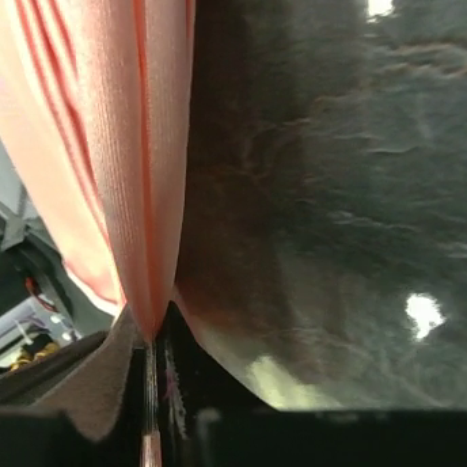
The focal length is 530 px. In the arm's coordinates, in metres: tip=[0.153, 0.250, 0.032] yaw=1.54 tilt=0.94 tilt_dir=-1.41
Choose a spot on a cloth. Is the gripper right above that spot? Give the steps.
Cloth: pixel (14, 3)
Spot straight below the gripper: (214, 266)
Offset right in the image: about -0.080 m
Offset up in the image: about 0.048 m
Image right, in the arm's axes = (cos(yaw), sin(yaw)) = (cos(1.54), sin(1.54)) = (0.031, 1.000)
Image up, in the arm's axes = (-sin(yaw), cos(yaw)) = (-1.000, 0.031)
Move = offset right * image right + offset up * image up = -0.080 * (0.031, 1.000) + 0.048 * (-1.000, 0.031) = (-0.050, -0.079) m
Goal = tip + move = (0.153, 0.250) + (-0.050, -0.079) = (0.103, 0.171) m
Length of the move = sqrt((-0.050)^2 + (-0.079)^2) = 0.093 m
Lined up (within 0.02 m)? 0.093 >= 0.02, so no
